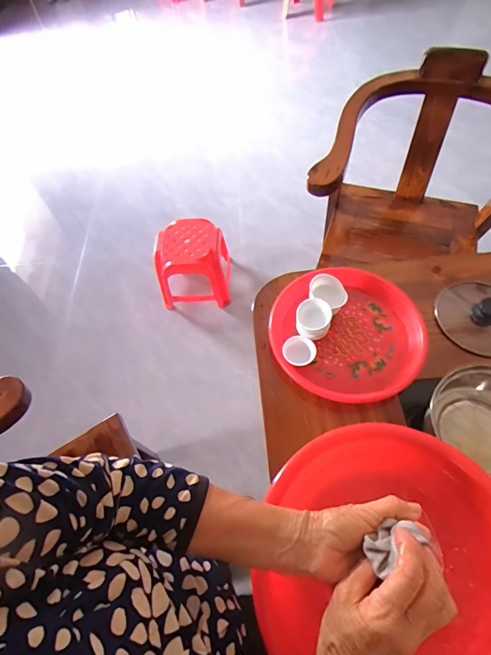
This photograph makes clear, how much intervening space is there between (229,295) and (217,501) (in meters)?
1.280

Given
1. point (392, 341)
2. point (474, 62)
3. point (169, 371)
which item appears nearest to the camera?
point (392, 341)

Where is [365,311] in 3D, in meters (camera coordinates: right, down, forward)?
(0.222, -0.029, 0.651)

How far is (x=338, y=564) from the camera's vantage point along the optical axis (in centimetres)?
31.2

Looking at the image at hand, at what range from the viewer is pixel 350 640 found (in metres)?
0.268

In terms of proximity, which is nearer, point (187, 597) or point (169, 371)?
point (187, 597)

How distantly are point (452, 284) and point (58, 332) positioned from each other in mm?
1706

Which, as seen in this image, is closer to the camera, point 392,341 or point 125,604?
point 125,604

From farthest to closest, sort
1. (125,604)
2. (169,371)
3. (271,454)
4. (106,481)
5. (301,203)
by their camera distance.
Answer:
(301,203)
(169,371)
(271,454)
(106,481)
(125,604)

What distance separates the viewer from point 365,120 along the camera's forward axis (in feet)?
6.884

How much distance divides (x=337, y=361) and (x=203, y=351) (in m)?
0.857

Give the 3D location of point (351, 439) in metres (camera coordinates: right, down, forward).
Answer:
(0.135, 0.142, 0.449)

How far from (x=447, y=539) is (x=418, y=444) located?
4.38 inches

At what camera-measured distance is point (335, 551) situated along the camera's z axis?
0.312 metres

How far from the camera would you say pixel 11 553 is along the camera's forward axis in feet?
0.712

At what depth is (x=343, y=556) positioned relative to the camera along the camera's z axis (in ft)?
1.029

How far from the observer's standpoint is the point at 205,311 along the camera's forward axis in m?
1.573

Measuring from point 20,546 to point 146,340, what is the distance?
4.848ft

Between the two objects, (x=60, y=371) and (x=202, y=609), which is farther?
(x=60, y=371)

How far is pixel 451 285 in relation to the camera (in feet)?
2.139

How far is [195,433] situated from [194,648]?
923 mm

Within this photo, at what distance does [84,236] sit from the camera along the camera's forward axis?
2106mm

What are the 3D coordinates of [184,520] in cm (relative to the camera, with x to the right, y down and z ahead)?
(-5.5, 17.3, 31.6)
